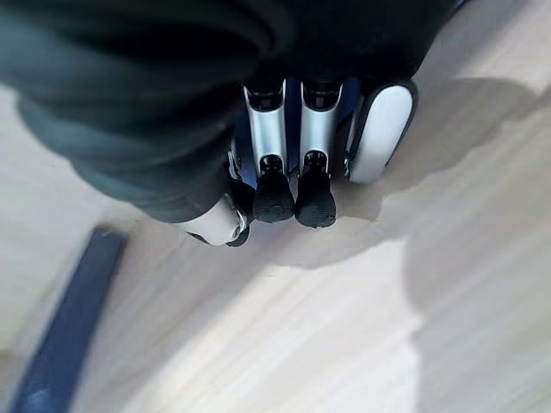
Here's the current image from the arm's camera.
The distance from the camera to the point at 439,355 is 93 millimeters.
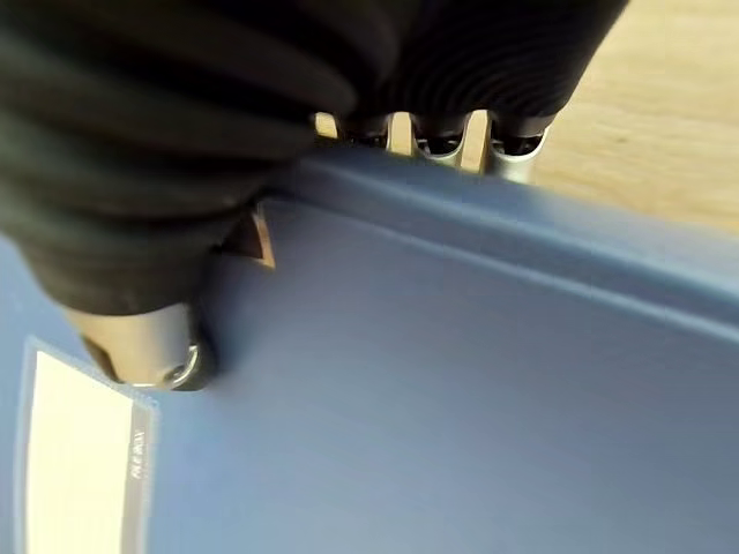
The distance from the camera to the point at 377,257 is 86 millimeters.
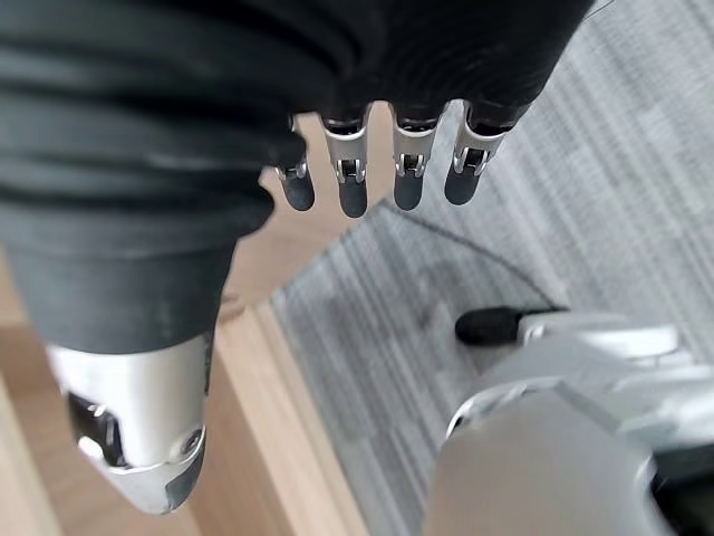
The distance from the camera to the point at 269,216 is 73 millimeters.
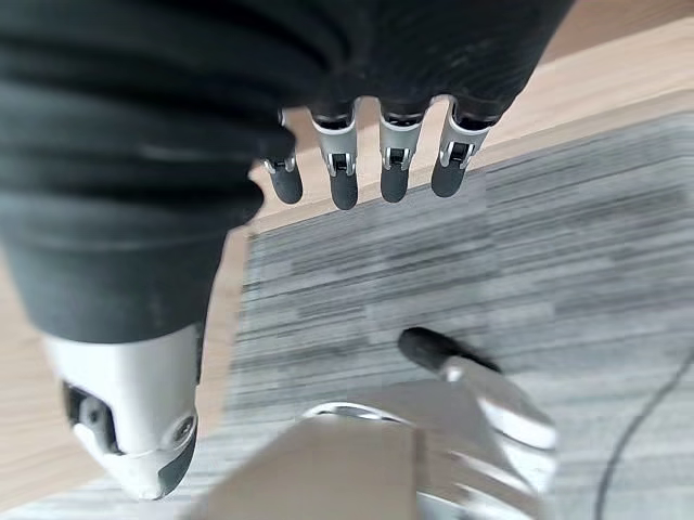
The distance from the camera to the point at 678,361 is 500 millimeters.
